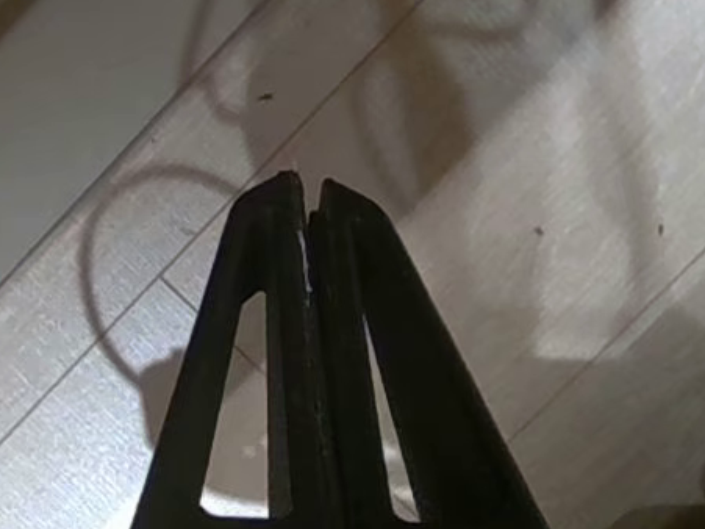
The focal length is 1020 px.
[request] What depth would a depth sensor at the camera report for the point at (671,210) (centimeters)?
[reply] The camera sees the point at (671,210) at a depth of 55.5 cm.
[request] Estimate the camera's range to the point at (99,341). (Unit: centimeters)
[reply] Along the camera's viewing axis, the point at (99,341) is 53.0 cm out.
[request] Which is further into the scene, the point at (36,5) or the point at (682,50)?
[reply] In terms of distance to the camera, between the point at (36,5) and the point at (682,50) the larger belongs to the point at (682,50).
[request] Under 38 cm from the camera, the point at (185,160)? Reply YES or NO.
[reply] NO
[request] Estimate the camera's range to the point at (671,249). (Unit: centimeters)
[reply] The point at (671,249) has a depth from the camera of 55.9 cm.
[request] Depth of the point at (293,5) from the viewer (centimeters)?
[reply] The z-distance from the camera to the point at (293,5) is 51.6 cm.
